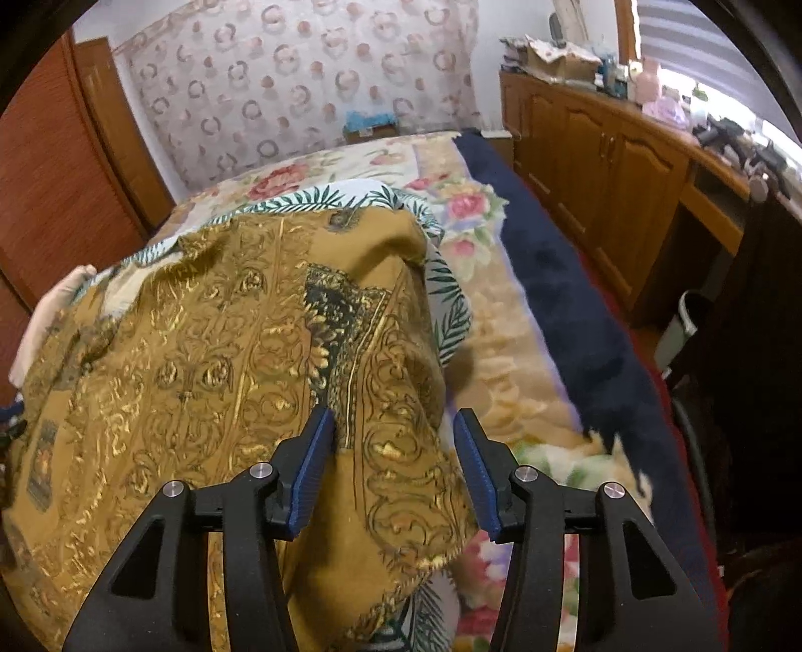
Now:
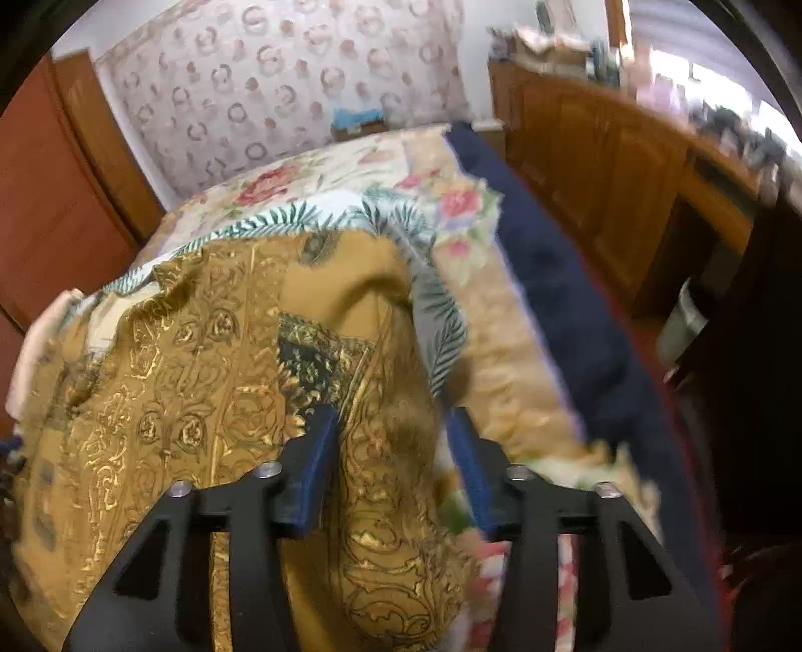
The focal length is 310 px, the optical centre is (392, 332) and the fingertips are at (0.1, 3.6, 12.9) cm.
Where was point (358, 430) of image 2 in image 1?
[380, 353]
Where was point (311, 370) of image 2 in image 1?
[336, 312]
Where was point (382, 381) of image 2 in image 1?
[398, 320]
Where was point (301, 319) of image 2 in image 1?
[329, 269]
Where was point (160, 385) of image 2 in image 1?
[183, 336]
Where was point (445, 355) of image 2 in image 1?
[451, 339]
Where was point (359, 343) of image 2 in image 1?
[378, 290]
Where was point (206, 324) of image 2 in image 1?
[234, 282]
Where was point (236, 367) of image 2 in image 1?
[263, 315]
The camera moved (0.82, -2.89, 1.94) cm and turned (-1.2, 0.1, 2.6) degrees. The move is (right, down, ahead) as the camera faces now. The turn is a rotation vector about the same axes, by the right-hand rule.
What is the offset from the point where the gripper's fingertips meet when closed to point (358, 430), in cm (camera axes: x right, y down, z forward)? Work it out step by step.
In image 1: (380, 353)
Lens distortion: small
With the camera's turn undone = (380, 353) rotated by (1.2, -0.1, -2.6) degrees = (380, 347)
Shift in y = 347 − 430 = -83 px
Pixels from centre = 347 − 332 = 15 px
Depth = (focal length × move down − pixels from centre × move ahead) ÷ shift = (310 × (-2.89) − 15 × 1.94) ÷ (-83) = (-895.9 − 29.1) ÷ (-83) = -925 ÷ (-83) = 11.1 cm
Right of the camera ≈ -1.3 cm
Down from the camera ≈ 3.7 cm
Offset = (right, down, depth) − fingertips = (-1.3, 3.7, 11.1) − (0.1, 3.6, 12.9) = (-1.4, 0.1, -1.8) cm
Is that point where the fingertips would close? yes
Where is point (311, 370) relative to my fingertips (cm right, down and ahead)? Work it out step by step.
In image 1: (336, 312)
Lens distortion: small
With the camera's turn undone = (336, 312) rotated by (1.2, -0.1, -2.6) degrees = (334, 308)
Shift in y = 308 − 370 = -62 px
Pixels from centre = 308 − 332 = -24 px
Depth = (focal length × move down − pixels from centre × move ahead) ÷ shift = (310 × (-2.89) − (-24) × 1.94) ÷ (-62) = (-895.9 − (-46.56)) ÷ (-62) = -849.34 ÷ (-62) = 13.7 cm
Right of the camera ≈ -3.7 cm
Down from the camera ≈ 1.8 cm
Offset = (right, down, depth) − fingertips = (-3.7, 1.8, 13.7) − (0.1, 3.6, 12.9) = (-3.8, -1.8, 0.8) cm
Is that point where the fingertips would close? maybe
